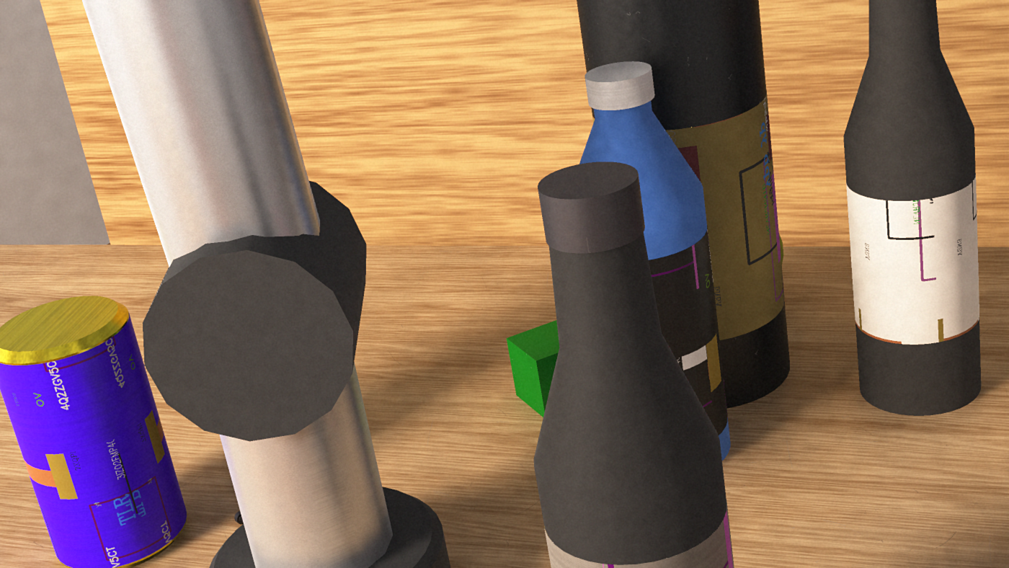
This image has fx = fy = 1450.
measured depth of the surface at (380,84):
121.8 cm
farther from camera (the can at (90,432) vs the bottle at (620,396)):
the can
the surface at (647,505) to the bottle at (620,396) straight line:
3.4 cm
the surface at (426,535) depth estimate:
62.5 cm
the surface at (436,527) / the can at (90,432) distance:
17.0 cm
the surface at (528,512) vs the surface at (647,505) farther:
the surface at (528,512)
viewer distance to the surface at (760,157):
71.4 cm
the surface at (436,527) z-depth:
63.1 cm
